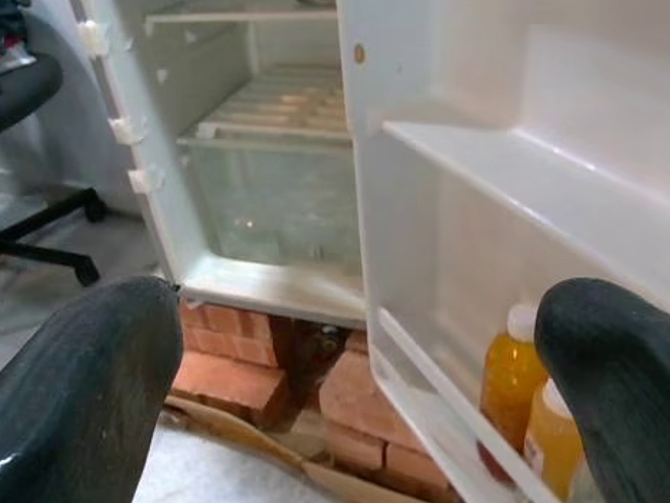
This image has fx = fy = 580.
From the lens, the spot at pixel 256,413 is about 94 cm away.
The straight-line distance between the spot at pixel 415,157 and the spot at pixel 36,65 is 102 cm.
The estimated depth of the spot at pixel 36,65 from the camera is 121 cm.
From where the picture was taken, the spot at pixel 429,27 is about 46 cm away.
